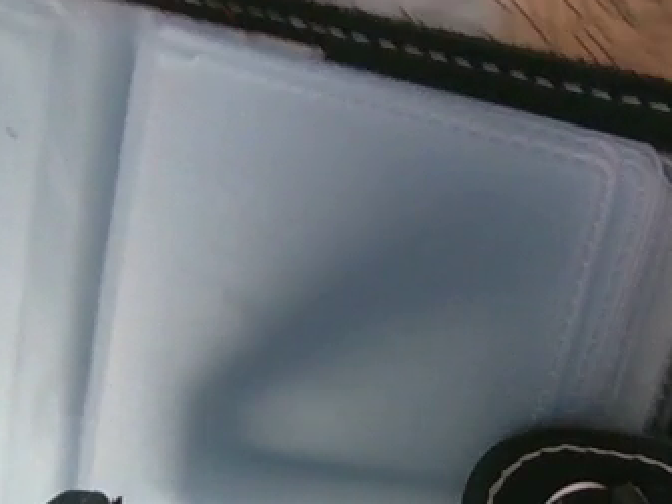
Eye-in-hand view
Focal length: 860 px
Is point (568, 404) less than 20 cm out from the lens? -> yes
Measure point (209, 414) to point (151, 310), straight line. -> 1.6 cm
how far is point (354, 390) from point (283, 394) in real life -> 1.0 cm
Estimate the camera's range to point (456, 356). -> 10.4 cm
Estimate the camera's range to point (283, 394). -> 11.4 cm
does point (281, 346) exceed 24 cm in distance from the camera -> no
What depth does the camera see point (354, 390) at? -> 11.0 cm
